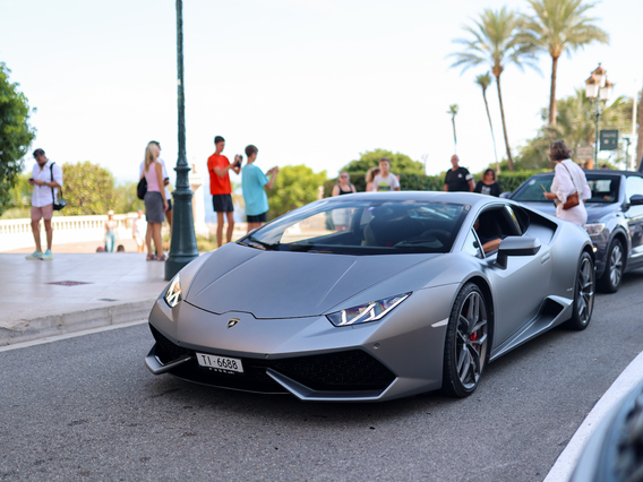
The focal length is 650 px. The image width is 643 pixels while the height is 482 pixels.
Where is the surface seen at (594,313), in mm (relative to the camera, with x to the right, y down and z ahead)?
(2753, 735, 6612)

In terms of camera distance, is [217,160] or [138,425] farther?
[217,160]

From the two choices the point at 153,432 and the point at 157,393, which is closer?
the point at 153,432

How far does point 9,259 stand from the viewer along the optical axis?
10.9m

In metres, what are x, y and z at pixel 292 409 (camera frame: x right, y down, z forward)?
(-0.16, 0.94, 3.65)

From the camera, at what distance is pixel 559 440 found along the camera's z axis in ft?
10.6

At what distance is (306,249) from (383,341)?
1.16 metres

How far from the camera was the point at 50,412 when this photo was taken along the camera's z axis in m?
3.61

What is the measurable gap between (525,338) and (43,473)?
10.6 feet

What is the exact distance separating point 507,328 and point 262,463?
6.97ft

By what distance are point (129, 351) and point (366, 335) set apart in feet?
8.26

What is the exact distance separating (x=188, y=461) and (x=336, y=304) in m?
1.06

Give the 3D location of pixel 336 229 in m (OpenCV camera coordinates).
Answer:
(0.12, -0.09, 5.07)

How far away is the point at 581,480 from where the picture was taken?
1.23 metres

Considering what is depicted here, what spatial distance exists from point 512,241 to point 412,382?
1.35 meters

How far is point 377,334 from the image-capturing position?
327cm

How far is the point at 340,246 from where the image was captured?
4256mm

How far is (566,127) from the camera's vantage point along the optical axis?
44.9 metres

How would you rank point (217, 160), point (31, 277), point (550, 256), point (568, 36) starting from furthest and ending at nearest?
point (568, 36)
point (217, 160)
point (31, 277)
point (550, 256)

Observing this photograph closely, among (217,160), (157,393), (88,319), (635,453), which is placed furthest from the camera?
(217,160)

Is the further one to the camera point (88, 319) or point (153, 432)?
point (88, 319)

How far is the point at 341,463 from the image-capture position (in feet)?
9.69

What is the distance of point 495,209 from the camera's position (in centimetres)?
495
